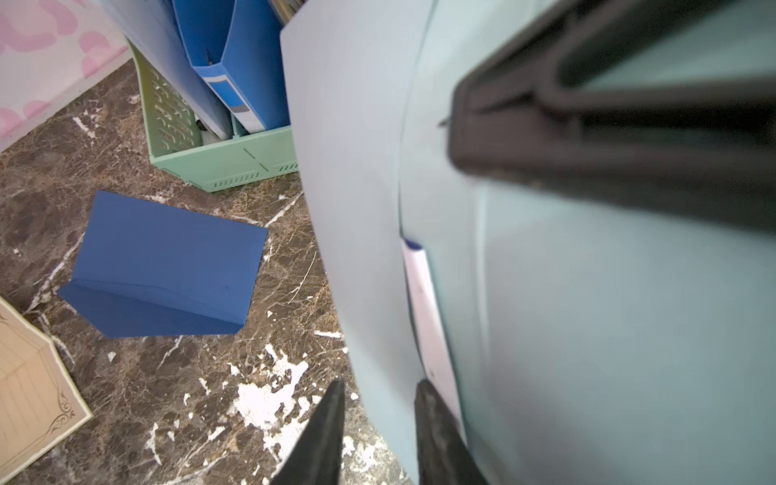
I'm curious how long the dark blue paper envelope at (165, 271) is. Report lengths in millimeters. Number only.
219
